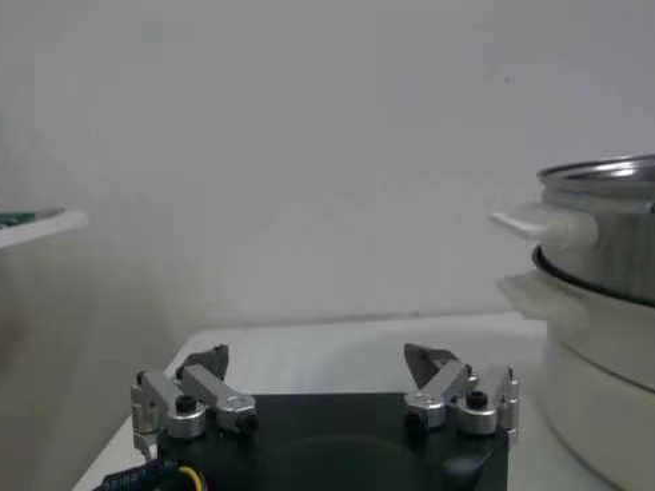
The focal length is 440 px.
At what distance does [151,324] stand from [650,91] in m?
0.785

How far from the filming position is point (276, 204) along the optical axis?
2.129ft

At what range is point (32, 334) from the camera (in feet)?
2.306

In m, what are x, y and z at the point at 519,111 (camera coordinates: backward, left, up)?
(-0.612, -0.258, 0.181)

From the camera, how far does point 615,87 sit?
601mm

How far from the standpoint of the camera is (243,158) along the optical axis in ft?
2.093

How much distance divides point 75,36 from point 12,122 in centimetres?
16.7

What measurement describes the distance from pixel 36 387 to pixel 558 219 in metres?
0.826

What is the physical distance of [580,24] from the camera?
58.8cm

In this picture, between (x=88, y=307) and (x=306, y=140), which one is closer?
(x=306, y=140)

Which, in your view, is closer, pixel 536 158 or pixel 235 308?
pixel 536 158

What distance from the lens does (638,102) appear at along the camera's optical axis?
0.604 metres

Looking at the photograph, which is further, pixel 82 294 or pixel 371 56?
pixel 82 294

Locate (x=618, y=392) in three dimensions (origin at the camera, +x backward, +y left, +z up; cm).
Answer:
(-30.6, -19.5, -9.9)

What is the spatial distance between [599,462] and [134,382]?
2.142ft

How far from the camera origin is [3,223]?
42.8cm

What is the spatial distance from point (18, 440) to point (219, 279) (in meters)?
0.499

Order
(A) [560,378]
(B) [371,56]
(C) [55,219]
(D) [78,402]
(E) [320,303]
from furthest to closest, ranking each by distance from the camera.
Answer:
(D) [78,402], (E) [320,303], (B) [371,56], (C) [55,219], (A) [560,378]

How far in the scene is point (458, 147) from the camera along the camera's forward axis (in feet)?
2.049

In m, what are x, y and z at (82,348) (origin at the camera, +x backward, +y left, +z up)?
(-0.705, 0.414, -0.174)

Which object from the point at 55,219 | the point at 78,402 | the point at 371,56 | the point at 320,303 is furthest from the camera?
the point at 78,402

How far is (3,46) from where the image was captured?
0.620 metres

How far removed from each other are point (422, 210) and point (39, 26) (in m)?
0.623
